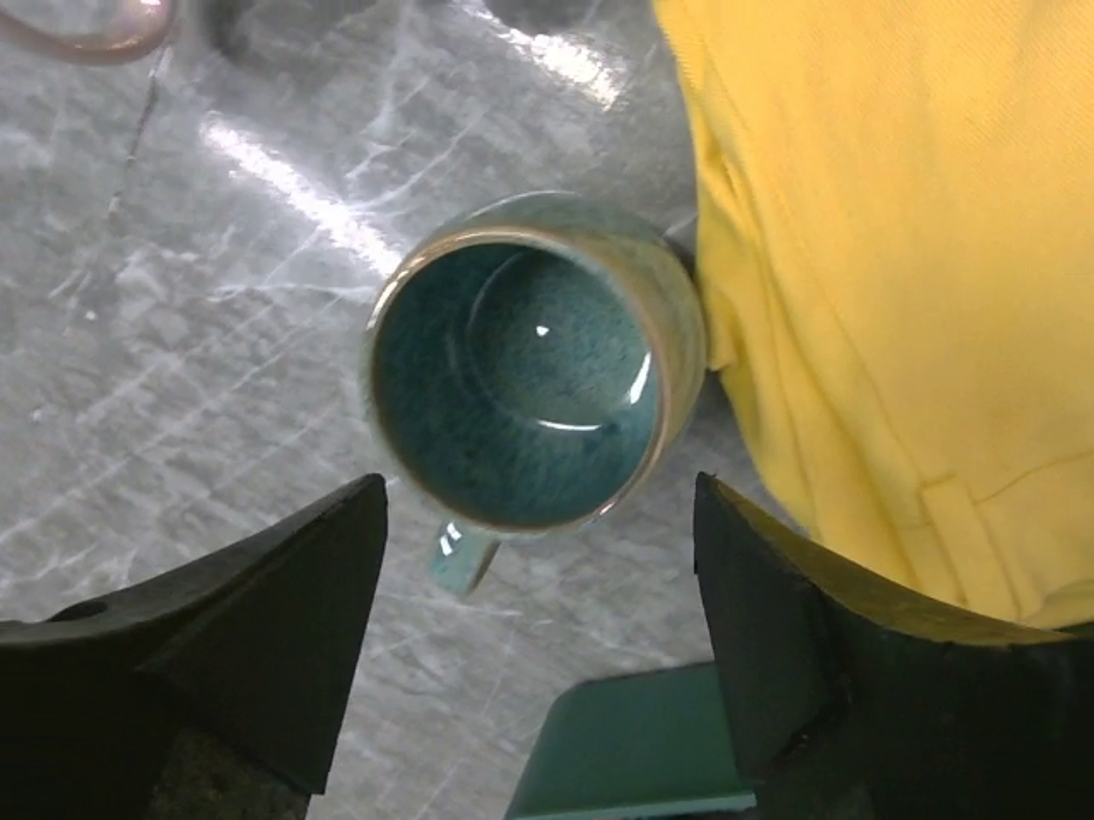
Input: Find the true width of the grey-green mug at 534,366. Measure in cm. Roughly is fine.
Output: 11 centimeters
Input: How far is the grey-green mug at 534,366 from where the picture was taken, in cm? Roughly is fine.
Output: 27 centimeters
